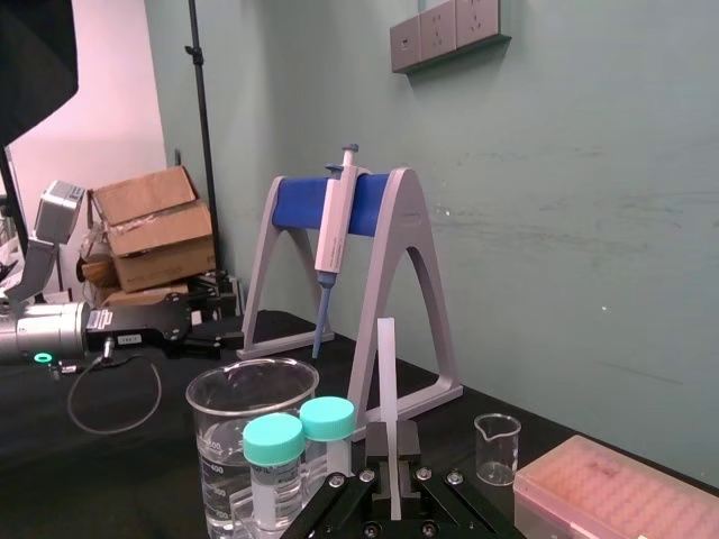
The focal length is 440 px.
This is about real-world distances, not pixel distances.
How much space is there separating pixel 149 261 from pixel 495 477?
1704mm

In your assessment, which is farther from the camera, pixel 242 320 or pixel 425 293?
pixel 242 320

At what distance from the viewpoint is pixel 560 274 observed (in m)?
0.717

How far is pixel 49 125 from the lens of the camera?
2.153 meters

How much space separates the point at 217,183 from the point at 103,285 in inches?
29.10

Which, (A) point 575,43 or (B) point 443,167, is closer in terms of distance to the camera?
(A) point 575,43

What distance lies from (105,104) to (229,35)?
115.0 centimetres

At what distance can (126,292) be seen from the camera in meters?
1.761

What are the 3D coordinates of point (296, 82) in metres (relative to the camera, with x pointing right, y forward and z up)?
(-0.191, 1.240, 0.547)

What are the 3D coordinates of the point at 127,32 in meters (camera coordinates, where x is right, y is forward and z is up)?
(-1.222, 2.266, 1.267)

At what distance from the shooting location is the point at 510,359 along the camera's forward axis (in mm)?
822

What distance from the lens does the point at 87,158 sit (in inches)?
89.20

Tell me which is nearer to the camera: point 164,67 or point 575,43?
point 575,43

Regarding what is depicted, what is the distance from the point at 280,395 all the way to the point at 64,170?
7.999ft

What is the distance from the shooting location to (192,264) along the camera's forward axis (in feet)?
6.049

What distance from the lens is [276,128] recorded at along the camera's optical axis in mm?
1368

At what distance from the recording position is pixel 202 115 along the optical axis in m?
1.139

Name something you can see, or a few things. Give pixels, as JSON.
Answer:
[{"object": "stirring rod", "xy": [388, 372]}]
